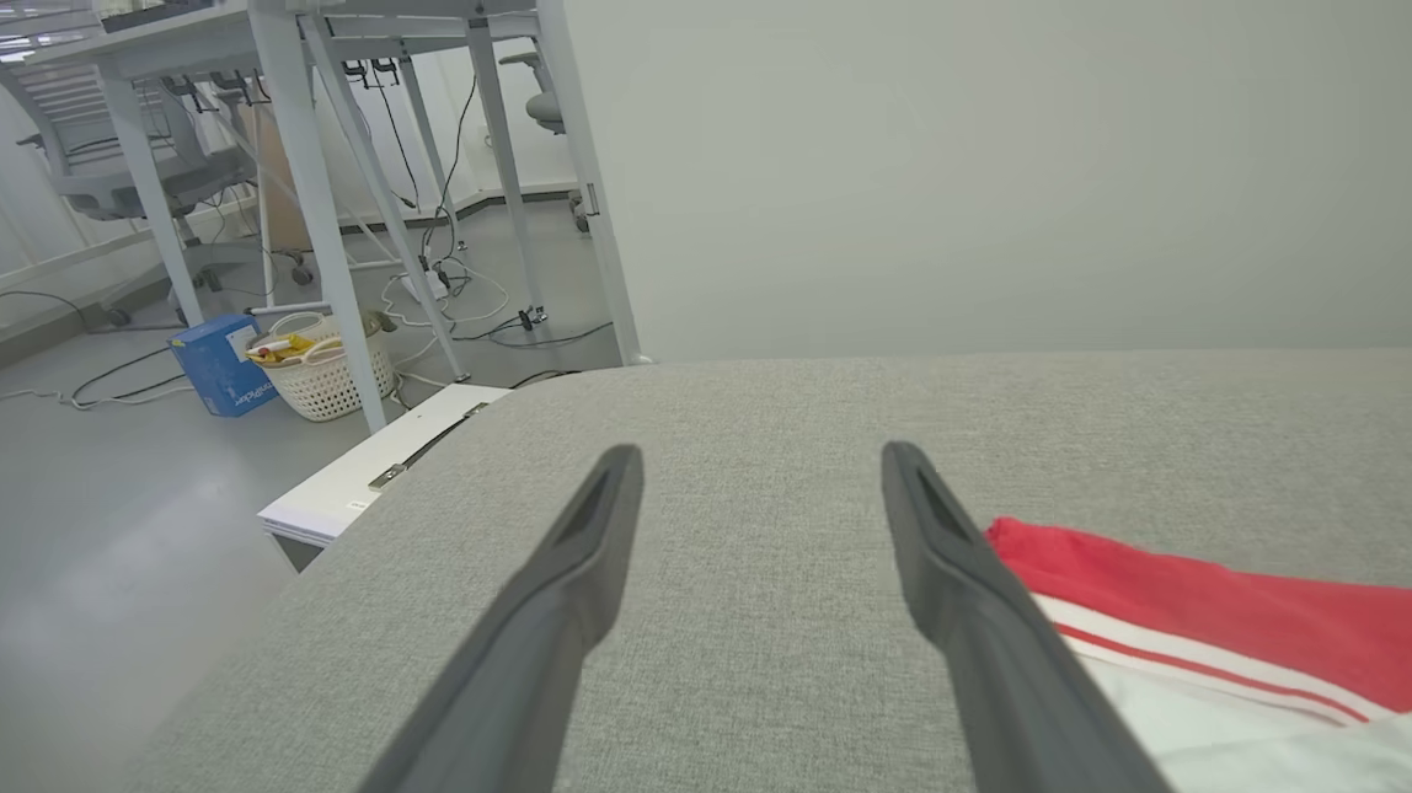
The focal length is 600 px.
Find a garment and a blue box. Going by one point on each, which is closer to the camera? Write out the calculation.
Garment: pixel (1315, 696), depth ≈ 17.6 cm
Blue box: pixel (233, 385), depth ≈ 138.7 cm
Comparison: 17.6 < 138.7
Answer: garment
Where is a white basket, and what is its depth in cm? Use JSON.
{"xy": [315, 385], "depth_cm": 124.3}
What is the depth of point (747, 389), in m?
0.421
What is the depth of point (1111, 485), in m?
0.282
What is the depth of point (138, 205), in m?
1.961
